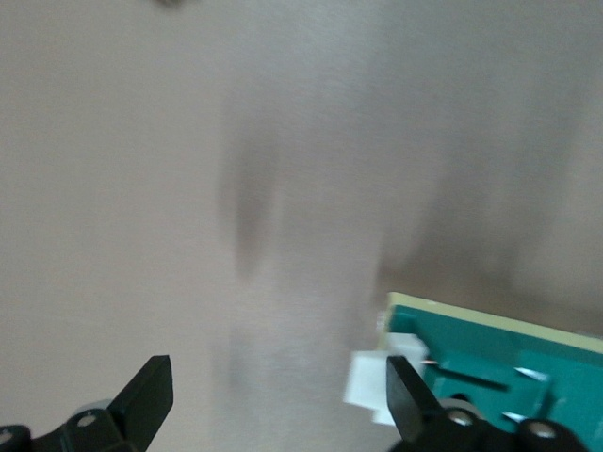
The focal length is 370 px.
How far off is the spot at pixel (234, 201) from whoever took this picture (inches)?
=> 7.4
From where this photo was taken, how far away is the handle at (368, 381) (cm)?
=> 15.6
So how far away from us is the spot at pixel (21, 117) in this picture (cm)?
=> 20.2
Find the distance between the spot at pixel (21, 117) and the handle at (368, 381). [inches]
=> 9.1
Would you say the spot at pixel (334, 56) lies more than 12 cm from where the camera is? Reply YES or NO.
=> YES
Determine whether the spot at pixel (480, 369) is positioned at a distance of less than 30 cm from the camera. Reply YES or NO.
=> YES
